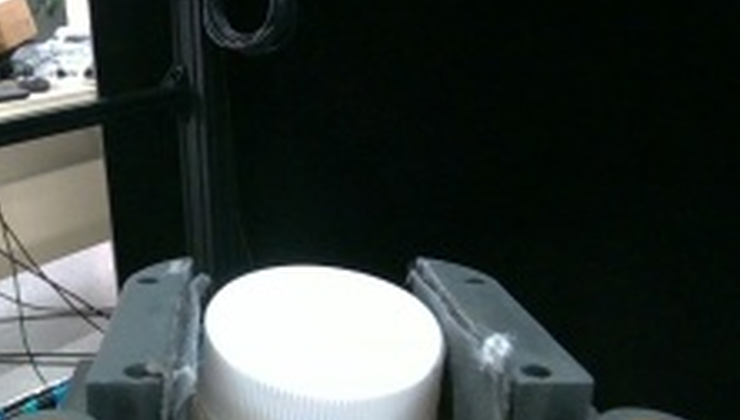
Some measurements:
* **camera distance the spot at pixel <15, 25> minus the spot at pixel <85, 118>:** 0.6 m
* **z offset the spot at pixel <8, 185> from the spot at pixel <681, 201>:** 0.4 m
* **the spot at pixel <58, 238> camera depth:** 1.7 m
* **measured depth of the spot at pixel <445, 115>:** 1.3 m
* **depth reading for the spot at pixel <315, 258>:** 1.5 m
